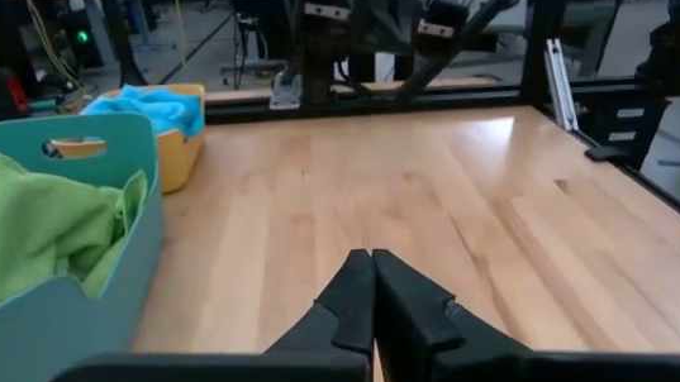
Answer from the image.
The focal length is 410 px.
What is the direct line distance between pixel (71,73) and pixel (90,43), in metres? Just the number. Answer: 0.48
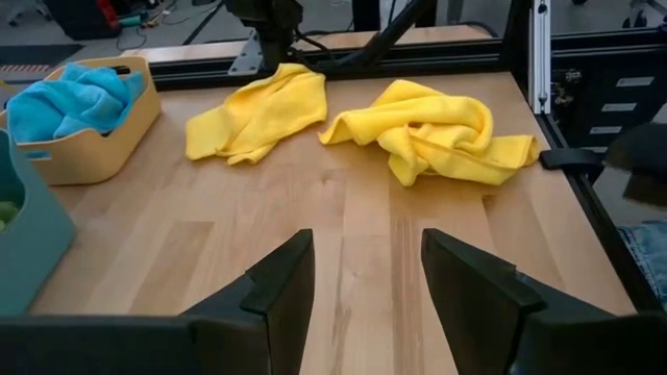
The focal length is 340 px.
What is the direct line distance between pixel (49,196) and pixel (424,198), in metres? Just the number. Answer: 0.38
